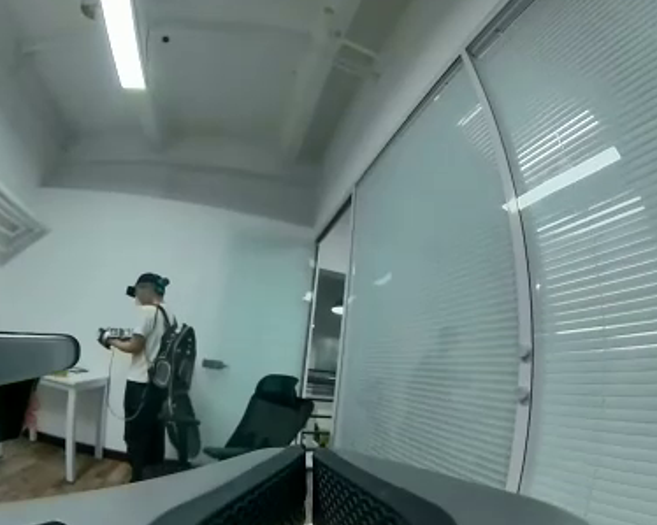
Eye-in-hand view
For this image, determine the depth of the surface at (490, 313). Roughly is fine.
Around 0.6 meters
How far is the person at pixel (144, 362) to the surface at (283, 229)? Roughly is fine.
Around 1.7 meters
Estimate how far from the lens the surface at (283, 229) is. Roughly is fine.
Around 2.6 meters
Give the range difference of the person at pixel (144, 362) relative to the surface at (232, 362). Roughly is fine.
Around -0.7 meters
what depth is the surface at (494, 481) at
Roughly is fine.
Around 0.4 meters
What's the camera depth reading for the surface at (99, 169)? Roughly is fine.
Around 2.2 meters
